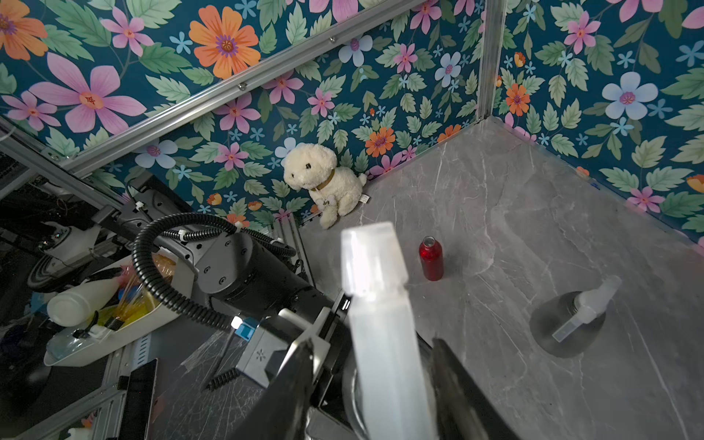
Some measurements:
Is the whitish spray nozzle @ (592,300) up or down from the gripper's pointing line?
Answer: You'd move down.
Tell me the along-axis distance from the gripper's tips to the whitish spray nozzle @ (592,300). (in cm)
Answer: Around 17.3 cm to go.
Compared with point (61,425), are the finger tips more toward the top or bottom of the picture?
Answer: The finger tips are closer to the top edge than point (61,425).
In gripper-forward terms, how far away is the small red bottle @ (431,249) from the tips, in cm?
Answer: Roughly 34.6 cm.
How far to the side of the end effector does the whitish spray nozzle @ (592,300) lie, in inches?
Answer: Maybe 11.3 in right.
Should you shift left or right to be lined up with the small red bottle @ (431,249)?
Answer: That's right.
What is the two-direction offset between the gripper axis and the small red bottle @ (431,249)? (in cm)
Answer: Go 13.0 cm right and 18.7 cm down.
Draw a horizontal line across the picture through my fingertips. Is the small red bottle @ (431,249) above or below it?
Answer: In the picture, the small red bottle @ (431,249) is above the fingertips.
